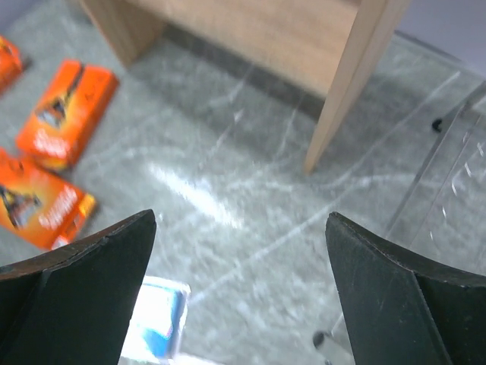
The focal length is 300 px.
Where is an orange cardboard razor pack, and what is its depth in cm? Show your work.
Location: (44, 209)
Endpoints: (16, 234), (49, 173)
Size in the image = √((49 - 16)² + (234 - 173)²) = 69 px
Real size ≈ 10.0 cm
Distance from the camera = focal length · real size / size in the image = 300 · 10.0 / 69 = 43.5 cm
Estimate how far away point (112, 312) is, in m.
0.105
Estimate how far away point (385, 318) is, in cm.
8.4
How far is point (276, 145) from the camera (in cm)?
49.1
